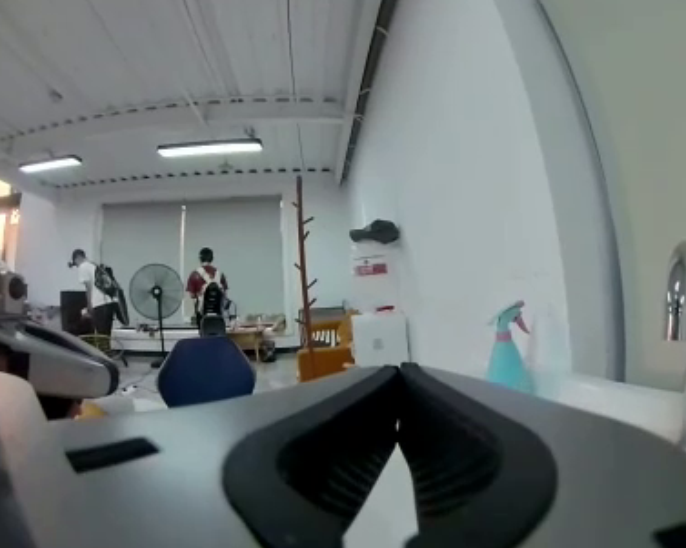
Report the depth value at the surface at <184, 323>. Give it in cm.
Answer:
470.5
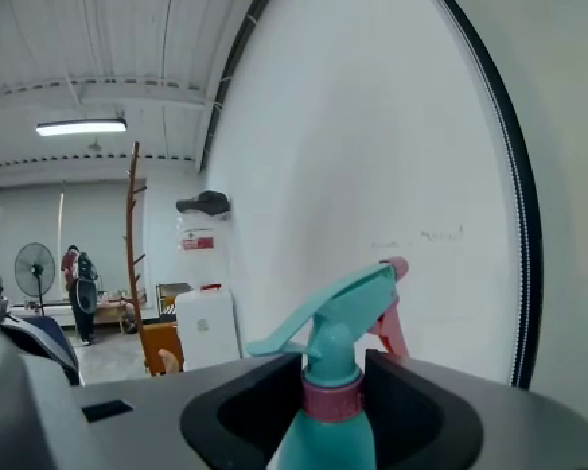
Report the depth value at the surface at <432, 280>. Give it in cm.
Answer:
16.8
